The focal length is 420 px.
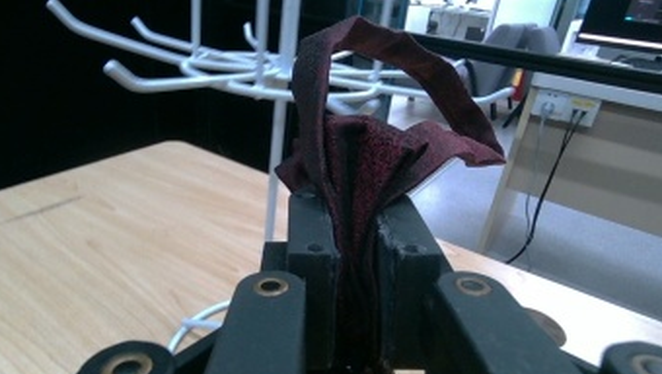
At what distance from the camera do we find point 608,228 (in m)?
2.015

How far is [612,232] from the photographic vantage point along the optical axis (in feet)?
6.496

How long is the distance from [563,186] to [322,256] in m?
1.473

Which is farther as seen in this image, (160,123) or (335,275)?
(160,123)

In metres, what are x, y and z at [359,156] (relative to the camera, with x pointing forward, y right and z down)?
(0.097, 0.006, -0.007)

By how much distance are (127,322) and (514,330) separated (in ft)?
1.048

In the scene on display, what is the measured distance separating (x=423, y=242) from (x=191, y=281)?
32.2 cm

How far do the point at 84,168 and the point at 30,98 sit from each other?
20.05 inches

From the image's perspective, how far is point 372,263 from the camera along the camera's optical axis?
0.092 m

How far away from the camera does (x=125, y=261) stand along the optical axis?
37.5 centimetres

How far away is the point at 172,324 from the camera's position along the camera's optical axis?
1.035ft

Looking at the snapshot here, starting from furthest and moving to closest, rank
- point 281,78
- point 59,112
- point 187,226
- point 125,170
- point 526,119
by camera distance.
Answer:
point 526,119
point 59,112
point 125,170
point 187,226
point 281,78

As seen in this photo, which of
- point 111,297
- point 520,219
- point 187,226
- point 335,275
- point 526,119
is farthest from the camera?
point 520,219

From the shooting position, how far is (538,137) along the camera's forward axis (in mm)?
1344

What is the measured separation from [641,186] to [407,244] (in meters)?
1.464

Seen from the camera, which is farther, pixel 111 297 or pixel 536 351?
pixel 111 297

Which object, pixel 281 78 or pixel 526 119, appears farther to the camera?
pixel 526 119

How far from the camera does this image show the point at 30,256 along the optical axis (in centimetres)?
36.7

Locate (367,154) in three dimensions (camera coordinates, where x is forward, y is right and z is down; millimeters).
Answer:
(96, 8, -7)

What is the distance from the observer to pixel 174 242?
0.411 m

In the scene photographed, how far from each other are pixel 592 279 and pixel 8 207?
5.955 ft

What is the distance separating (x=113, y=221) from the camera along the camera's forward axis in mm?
431

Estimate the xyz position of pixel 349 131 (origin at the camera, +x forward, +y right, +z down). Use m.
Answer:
(0.096, 0.004, -0.012)
